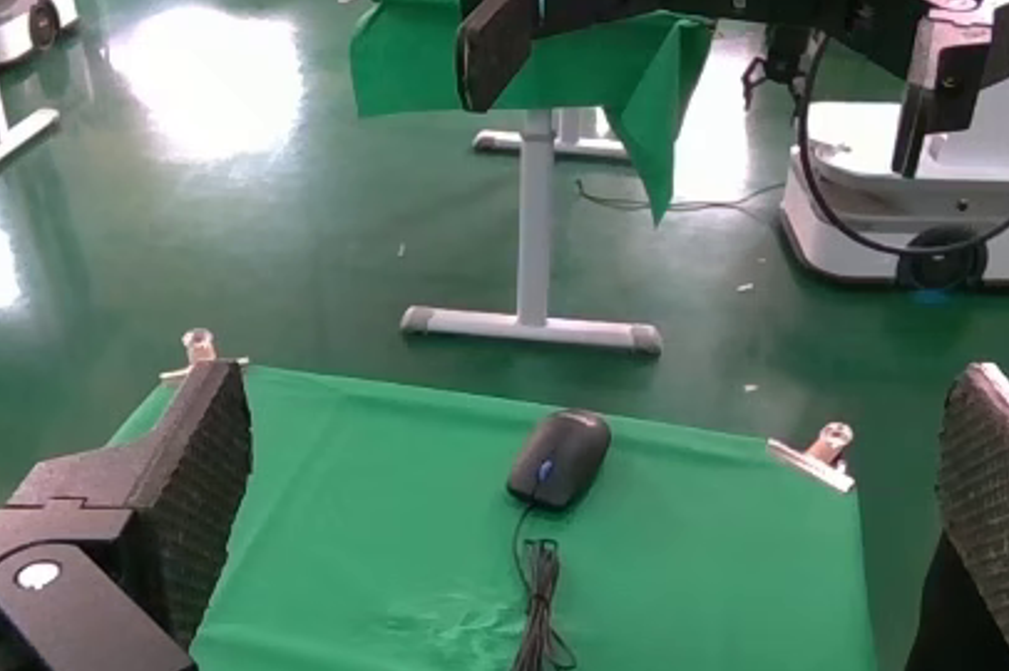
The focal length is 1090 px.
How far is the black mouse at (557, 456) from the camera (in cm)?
83.1
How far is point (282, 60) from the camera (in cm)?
340.6
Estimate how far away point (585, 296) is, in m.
2.302
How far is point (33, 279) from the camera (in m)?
2.314
